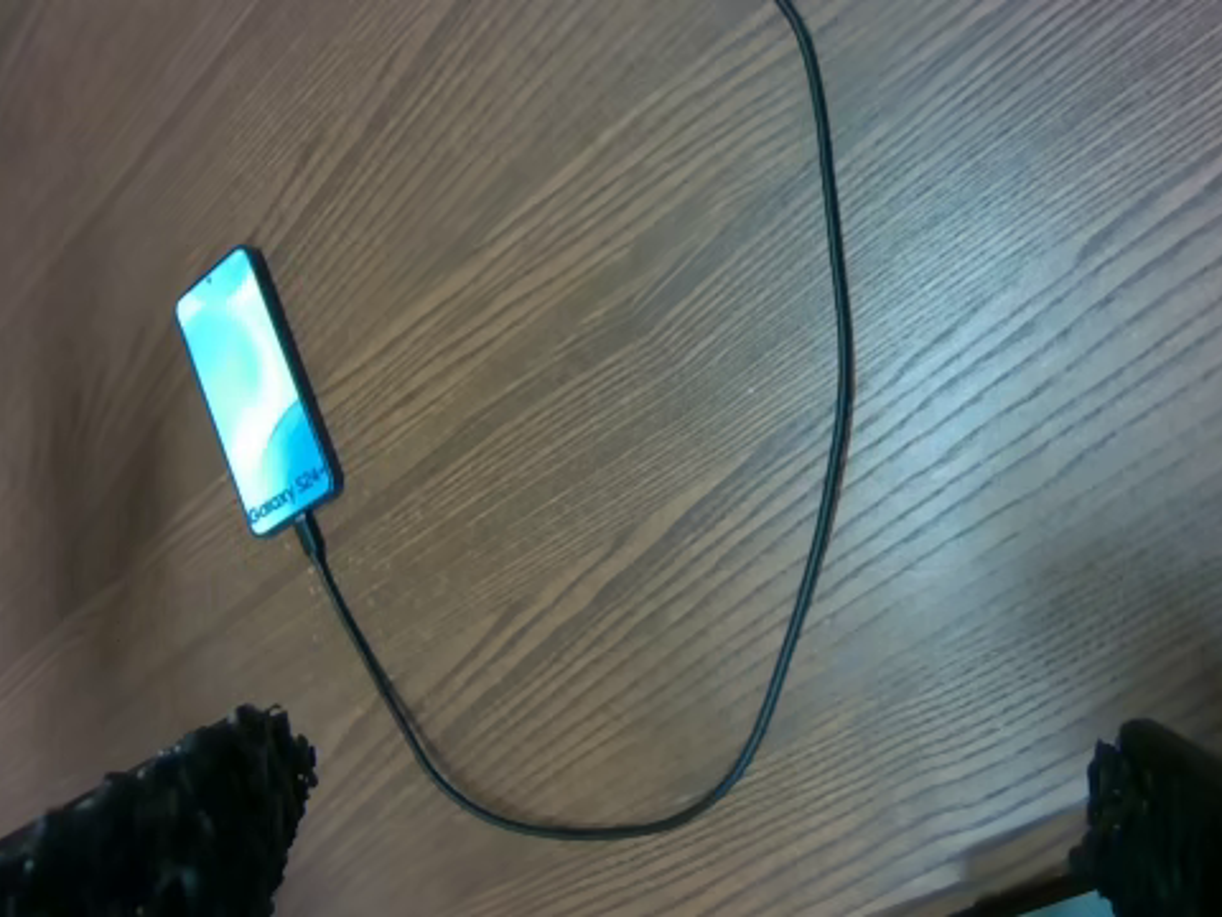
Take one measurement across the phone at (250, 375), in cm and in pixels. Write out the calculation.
Physical span ≈ 15.7 cm
Endpoints: (212, 268), (300, 515)
Span in the image = sqrt((300 - 212)^2 + (515 - 268)^2) = 262 px
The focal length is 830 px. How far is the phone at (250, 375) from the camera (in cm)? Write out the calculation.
Distance = focal length * physical span / span in the image = 830 * 15.7 / 262 = 49.7 cm
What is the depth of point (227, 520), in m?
0.50
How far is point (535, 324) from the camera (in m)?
0.40
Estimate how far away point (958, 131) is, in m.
0.32
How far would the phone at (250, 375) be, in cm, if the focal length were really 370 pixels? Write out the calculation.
Distance = focal length * physical span / span in the image = 370 * 15.7 / 262 = 22.2 cm
